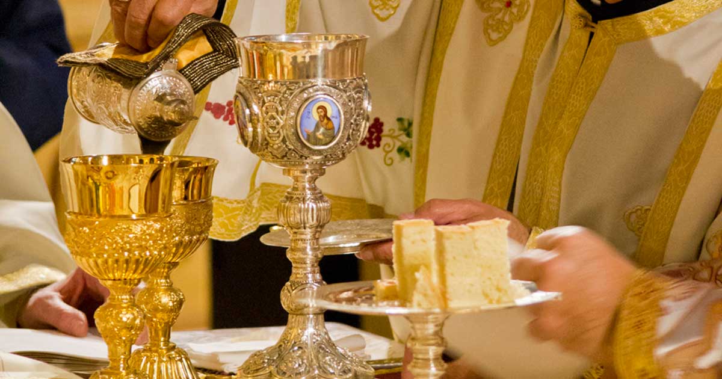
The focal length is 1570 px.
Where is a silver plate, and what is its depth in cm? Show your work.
Location: (368, 306)
Edge pixels: (305, 299), (559, 297)
Apparent size = sqrt((559 - 305)^2 + (299 - 297)^2) = 254 px
Physical size ≈ 19.7 cm
Distance = focal length * physical size / apparent size = 1570 * 19.7 / 254 = 121.8 cm
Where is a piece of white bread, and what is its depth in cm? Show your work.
Location: (451, 263)
Edge pixels: (393, 259), (508, 268)
Apparent size = sqrt((508 - 393)^2 + (268 - 259)^2) = 115 px
Physical size ≈ 8.8 cm
Distance = focal length * physical size / apparent size = 1570 * 8.8 / 115 = 120.1 cm
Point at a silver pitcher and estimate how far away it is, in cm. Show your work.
Location: (134, 101)
Edge pixels: (68, 89), (194, 112)
Apparent size = sqrt((194 - 68)^2 + (112 - 89)^2) = 128 px
Physical size ≈ 12.2 cm
Distance = focal length * physical size / apparent size = 1570 * 12.2 / 128 = 149.6 cm
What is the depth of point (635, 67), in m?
1.79
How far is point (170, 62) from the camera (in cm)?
150.1
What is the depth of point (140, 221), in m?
1.34
